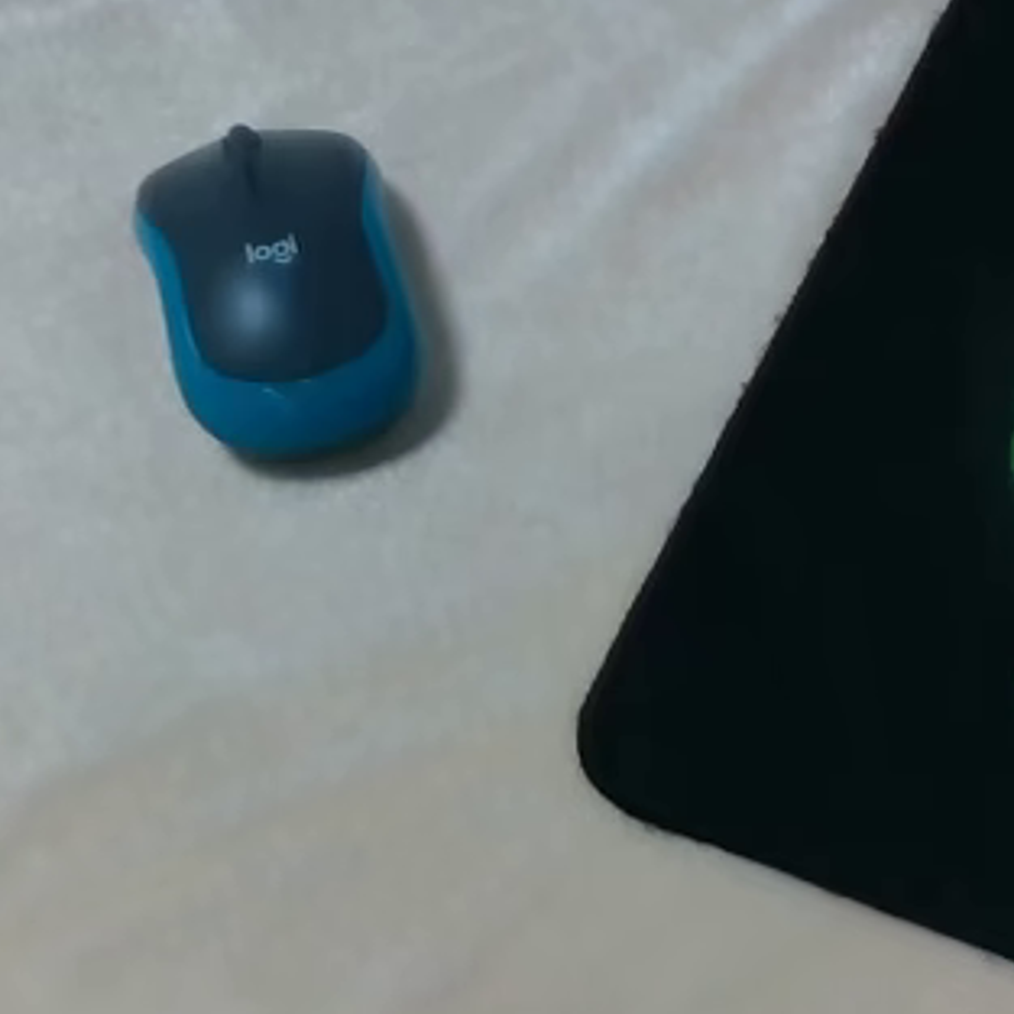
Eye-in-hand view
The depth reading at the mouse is forty-two centimetres.
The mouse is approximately five centimetres in width.
